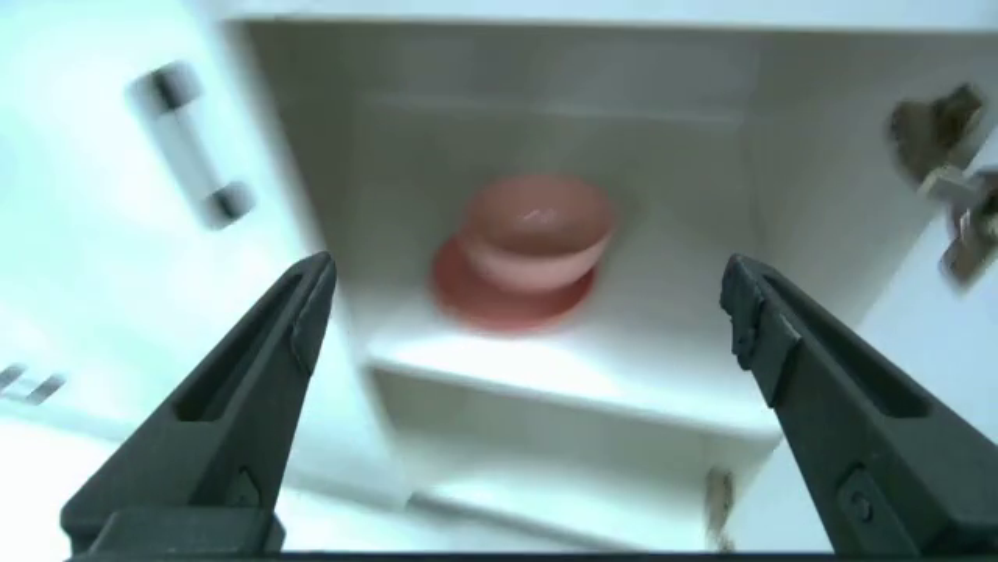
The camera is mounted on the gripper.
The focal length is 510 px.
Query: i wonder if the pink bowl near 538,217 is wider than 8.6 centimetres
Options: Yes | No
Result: Yes
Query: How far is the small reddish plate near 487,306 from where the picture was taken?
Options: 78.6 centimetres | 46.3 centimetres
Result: 46.3 centimetres
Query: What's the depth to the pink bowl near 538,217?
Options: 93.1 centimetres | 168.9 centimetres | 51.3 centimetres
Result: 51.3 centimetres
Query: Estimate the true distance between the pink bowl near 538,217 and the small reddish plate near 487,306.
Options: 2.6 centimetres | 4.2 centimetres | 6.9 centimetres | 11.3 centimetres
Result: 11.3 centimetres
